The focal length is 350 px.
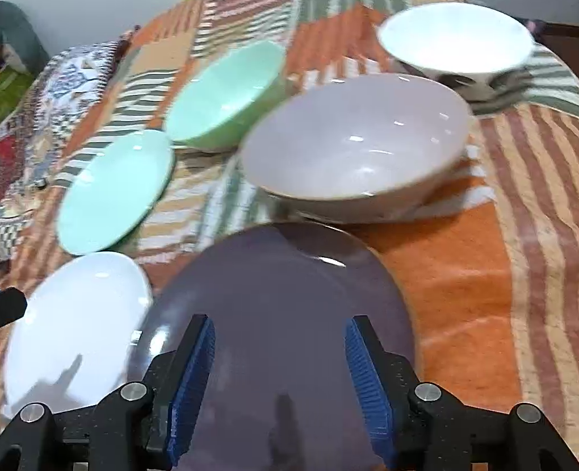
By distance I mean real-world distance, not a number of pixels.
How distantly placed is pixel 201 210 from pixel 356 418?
199 mm

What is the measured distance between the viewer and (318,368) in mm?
177

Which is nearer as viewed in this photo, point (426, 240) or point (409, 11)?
point (426, 240)

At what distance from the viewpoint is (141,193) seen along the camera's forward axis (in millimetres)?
364

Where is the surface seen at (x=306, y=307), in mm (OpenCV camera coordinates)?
(10, 42, 200)

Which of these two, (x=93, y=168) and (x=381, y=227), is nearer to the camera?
(x=381, y=227)

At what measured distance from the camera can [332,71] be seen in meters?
0.322

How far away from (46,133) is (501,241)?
2.641ft

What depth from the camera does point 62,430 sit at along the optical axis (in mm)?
61

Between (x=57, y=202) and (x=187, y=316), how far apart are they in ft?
1.030

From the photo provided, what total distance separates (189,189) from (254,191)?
0.255 feet

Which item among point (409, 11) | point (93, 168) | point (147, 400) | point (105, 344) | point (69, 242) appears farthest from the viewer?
point (93, 168)

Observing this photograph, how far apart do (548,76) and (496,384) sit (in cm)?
28.6

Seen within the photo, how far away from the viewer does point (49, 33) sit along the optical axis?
1165mm

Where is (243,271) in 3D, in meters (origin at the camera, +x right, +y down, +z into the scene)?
(-0.030, 0.023, 0.229)

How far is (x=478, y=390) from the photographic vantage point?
0.144 meters

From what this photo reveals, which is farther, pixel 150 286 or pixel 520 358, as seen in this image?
pixel 150 286

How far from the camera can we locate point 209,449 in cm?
16.7

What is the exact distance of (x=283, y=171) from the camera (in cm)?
24.5

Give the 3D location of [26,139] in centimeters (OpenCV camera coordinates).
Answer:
(-63.9, -23.9, 65.6)

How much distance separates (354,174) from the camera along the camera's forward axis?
0.259 metres

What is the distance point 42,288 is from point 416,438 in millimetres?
385

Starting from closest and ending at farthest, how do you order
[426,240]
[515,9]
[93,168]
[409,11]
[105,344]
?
[426,240] < [105,344] < [409,11] < [93,168] < [515,9]
